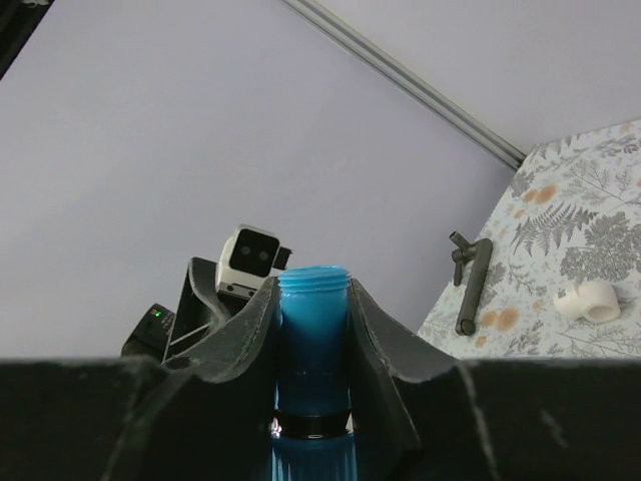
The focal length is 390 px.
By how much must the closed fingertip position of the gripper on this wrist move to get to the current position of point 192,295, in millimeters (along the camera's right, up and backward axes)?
(-95, -23, -151)

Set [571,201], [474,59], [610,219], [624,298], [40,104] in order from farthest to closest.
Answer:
[40,104] > [474,59] > [571,201] > [610,219] > [624,298]

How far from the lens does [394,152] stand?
0.821 m

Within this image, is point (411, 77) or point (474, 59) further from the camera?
point (411, 77)

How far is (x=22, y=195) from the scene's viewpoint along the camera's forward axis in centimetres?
71.9

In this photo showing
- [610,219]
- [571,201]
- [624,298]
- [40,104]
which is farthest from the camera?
[40,104]

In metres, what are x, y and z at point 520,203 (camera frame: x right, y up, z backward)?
(0.369, 0.070, -0.714)

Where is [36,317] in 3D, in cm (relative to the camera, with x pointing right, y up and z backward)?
(-53.5, -14.3, -73.6)

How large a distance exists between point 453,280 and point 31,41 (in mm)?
905

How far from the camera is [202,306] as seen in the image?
0.295 meters

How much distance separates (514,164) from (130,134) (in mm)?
789

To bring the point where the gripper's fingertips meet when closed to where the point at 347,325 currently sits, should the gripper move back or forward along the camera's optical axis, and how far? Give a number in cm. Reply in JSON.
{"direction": "back", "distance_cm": 3.4}

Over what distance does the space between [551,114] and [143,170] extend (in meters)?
0.745

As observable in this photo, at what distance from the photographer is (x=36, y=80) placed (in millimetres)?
710

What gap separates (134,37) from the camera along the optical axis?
0.731 m

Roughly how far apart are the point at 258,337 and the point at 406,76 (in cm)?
81.6

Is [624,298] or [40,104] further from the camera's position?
[40,104]

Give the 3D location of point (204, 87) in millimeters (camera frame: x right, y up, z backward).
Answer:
(-221, 299, -757)

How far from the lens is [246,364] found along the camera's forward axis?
0.073m

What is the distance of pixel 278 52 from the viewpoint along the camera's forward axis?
30.44 inches

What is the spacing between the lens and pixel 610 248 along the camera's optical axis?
480 mm

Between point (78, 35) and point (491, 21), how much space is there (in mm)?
712

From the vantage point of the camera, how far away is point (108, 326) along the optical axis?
0.758 m

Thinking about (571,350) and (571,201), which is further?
(571,201)

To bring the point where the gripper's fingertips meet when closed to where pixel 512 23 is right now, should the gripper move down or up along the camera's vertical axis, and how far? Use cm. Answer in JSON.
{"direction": "up", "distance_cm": 32.3}

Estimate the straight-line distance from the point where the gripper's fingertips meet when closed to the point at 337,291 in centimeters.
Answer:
3.8

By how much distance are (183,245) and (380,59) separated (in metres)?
0.539
